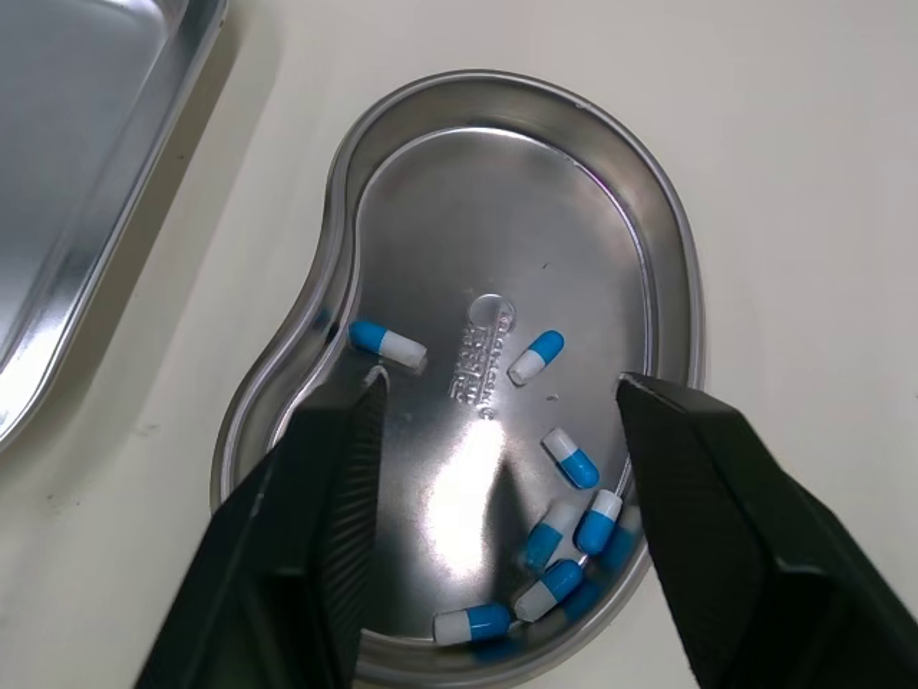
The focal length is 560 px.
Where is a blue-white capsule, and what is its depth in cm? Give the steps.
Pixel: (547, 348)
Edges: (512, 381), (560, 333)
Span in the image = √((560 - 512)² + (381 - 333)²) = 68 px
True span ≈ 2.1 cm
Depth = focal length · true span / span in the image = 560 · 2.1 / 68 = 17.3 cm
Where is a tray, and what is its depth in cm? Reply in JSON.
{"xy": [96, 72], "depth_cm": 18.8}
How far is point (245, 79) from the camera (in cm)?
19.2
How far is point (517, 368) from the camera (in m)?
0.17
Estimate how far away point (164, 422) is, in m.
0.15
